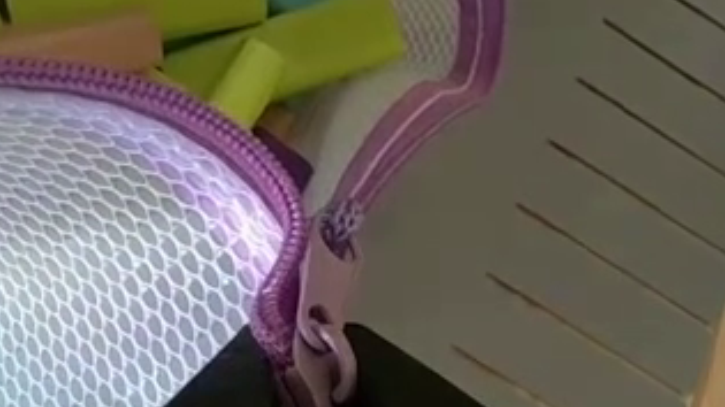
How far is the surface at [316, 290] from the surface at [459, 325] in centimeters?
20.5 cm
Depth ordering question: the surface at [150, 318] in front of the surface at [634, 162] relative to the camera?
Yes
Where along the depth axis is the surface at [316, 290], counting from the camera in centimeters?
9.4 cm
